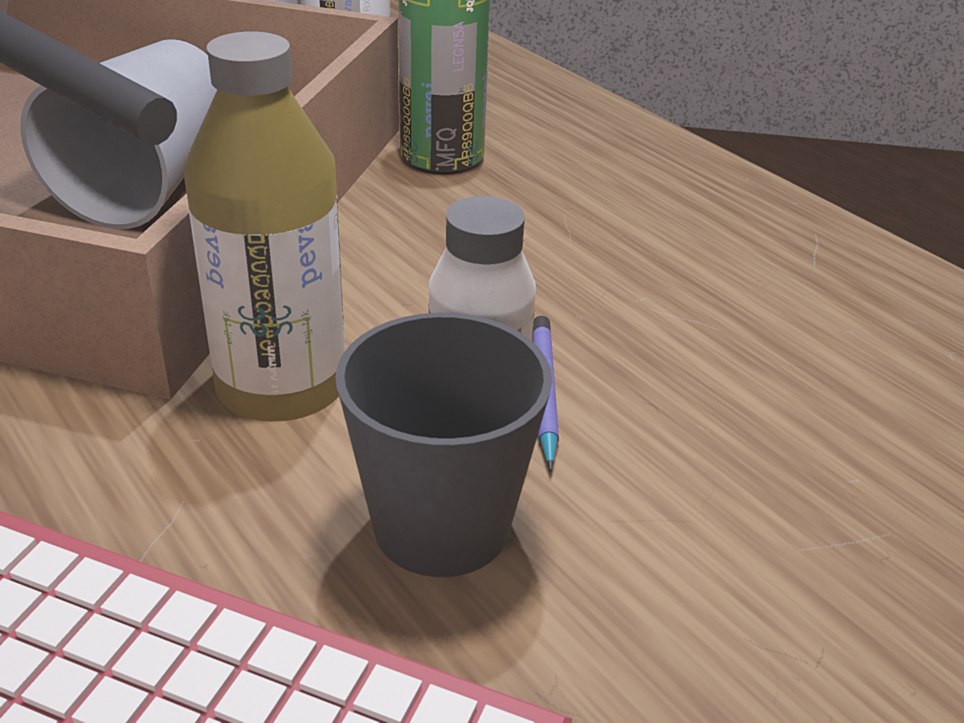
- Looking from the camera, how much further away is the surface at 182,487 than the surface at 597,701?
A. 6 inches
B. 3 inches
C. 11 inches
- B
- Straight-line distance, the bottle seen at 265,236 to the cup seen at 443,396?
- 4 inches
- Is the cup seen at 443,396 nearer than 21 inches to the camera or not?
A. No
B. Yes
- B
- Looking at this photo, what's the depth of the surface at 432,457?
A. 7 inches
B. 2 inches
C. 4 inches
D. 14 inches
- D
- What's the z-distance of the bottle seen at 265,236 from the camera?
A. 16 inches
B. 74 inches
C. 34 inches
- A
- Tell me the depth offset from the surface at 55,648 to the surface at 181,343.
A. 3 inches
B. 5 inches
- B
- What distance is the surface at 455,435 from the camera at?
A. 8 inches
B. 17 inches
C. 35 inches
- B
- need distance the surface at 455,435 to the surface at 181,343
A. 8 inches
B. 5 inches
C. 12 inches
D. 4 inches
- B
